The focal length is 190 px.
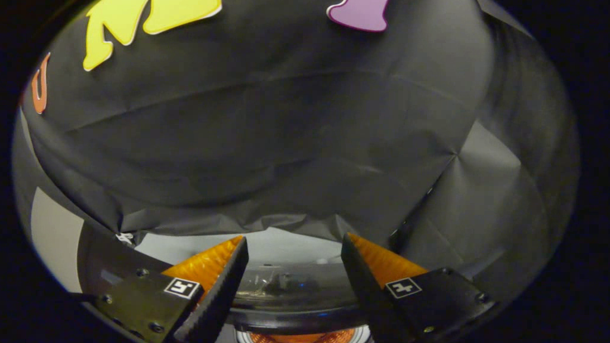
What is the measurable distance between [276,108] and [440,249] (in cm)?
69.7

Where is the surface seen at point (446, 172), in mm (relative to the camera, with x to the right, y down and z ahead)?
(428, 7, 461)

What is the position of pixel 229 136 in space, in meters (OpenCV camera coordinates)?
(-0.177, -0.092, 0.420)

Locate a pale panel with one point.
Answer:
[55,234]

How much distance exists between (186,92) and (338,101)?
1.080 feet

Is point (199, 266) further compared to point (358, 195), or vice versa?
point (358, 195)

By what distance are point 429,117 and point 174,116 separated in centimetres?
61.6

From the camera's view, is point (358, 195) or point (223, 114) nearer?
point (223, 114)

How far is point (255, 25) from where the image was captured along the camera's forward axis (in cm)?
21.7

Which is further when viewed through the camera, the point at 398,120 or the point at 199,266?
the point at 398,120

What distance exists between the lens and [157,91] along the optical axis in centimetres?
26.8

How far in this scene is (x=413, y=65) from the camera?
1.047 feet

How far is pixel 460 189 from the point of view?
0.416m

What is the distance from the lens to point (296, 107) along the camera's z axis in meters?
0.395

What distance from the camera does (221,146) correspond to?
436 mm

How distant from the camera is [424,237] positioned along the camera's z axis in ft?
1.794

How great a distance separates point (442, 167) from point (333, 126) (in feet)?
1.200

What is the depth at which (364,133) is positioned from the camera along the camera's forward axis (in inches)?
18.97
